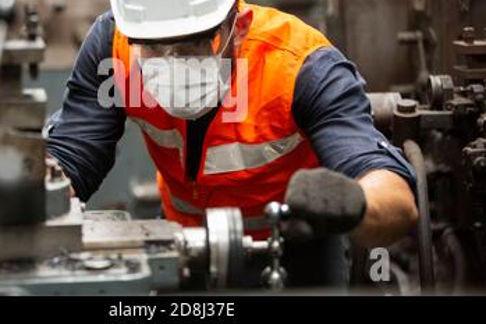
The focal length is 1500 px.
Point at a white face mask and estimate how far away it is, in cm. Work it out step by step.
Position in the image: (187, 82)
Opposite edges: (144, 85), (230, 79)
Apparent size = √((230 − 144)² + (85 − 79)²) = 86 px
Real size ≈ 14.4 cm
Distance = focal length × real size ÷ apparent size = 1500 × 14.4 ÷ 86 = 251.2 cm
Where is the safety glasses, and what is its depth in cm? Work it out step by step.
Position in the image: (190, 43)
Opposite edges: (134, 53), (233, 34)
Apparent size = √((233 − 134)² + (53 − 34)²) = 101 px
Real size ≈ 16.9 cm
Distance = focal length × real size ÷ apparent size = 1500 × 16.9 ÷ 101 = 251.0 cm
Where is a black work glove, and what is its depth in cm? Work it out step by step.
Position in the image: (322, 203)
Opposite edges: (290, 210), (364, 195)
Apparent size = √((364 − 290)² + (210 − 195)²) = 76 px
Real size ≈ 10.7 cm
Distance = focal length × real size ÷ apparent size = 1500 × 10.7 ÷ 76 = 211.2 cm
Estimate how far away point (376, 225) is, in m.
2.32
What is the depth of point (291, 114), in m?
2.61
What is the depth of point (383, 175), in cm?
237.2
